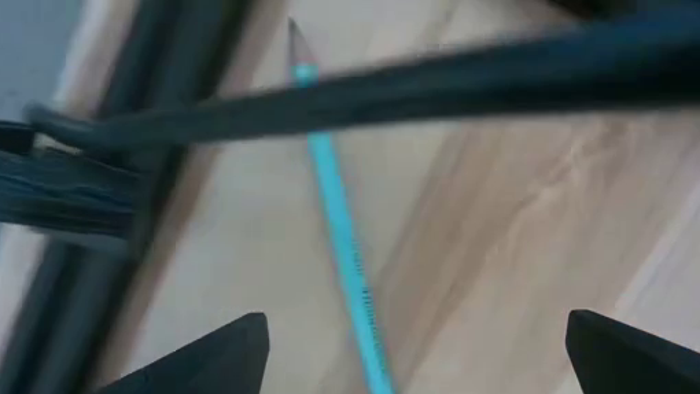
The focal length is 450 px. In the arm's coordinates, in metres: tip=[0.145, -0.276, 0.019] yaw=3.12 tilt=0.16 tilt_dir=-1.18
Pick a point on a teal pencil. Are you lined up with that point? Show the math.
Teal pencil: pixel (347, 253)
Where the gripper would land: (414, 286)
Offset right in the picture ≈ -0.020 m
Offset up in the picture ≈ 0.011 m
Picture right, in the arm's axes = (cos(yaw), sin(yaw)) = (cos(3.12), sin(3.12)) = (-1.000, 0.022)
Picture up, in the arm's axes = (-sin(yaw), cos(yaw)) = (-0.022, -1.000)
Move = offset right * picture right + offset up * picture up = -0.020 * (-1.000, 0.022) + 0.011 * (-0.022, -1.000) = (0.020, -0.011) m
Target = tip + move = (0.145, -0.276) + (0.020, -0.011) = (0.165, -0.287) m
Distance to move = sqrt(0.020^2 + (-0.011)^2) = 0.023 m
Lined up (within 0.02 m)? 0.023 >= 0.02, so no
